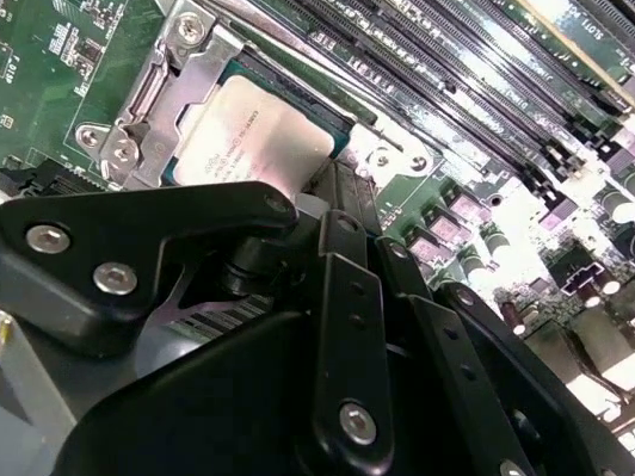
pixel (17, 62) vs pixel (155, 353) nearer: Pixel (17, 62)
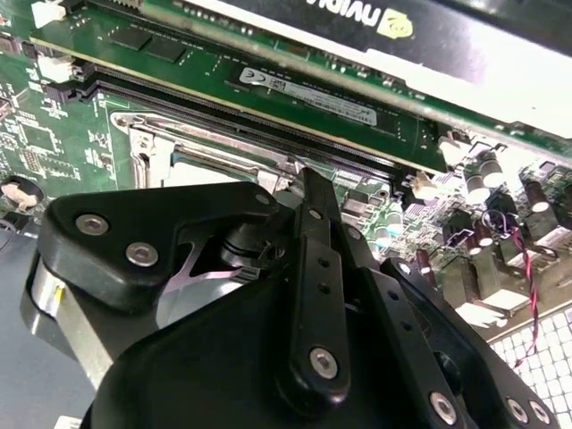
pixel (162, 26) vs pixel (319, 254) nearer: Pixel (319, 254)
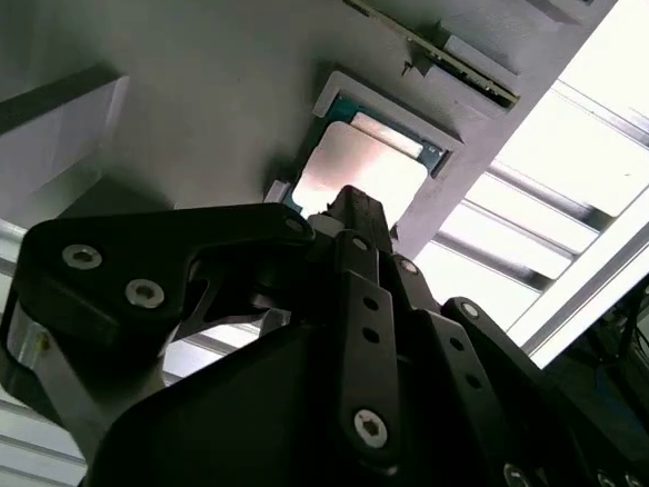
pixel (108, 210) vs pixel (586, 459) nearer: Pixel (586, 459)
